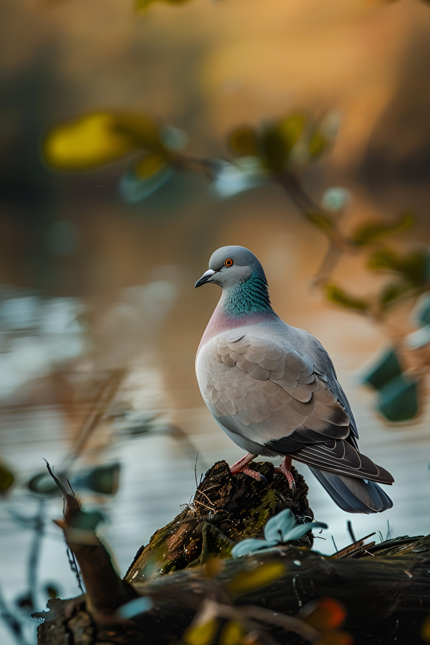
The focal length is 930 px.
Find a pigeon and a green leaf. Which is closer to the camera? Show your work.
Pigeon: pixel (280, 389), depth ~ 107.5 cm
Green leaf: pixel (98, 140), depth ~ 51.7 cm
Comparison: 51.7 < 107.5
Closer: green leaf
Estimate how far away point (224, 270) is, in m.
1.243
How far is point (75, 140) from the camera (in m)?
0.517
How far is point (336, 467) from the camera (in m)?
1.008
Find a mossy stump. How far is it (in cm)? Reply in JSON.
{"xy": [221, 519], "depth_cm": 108.4}
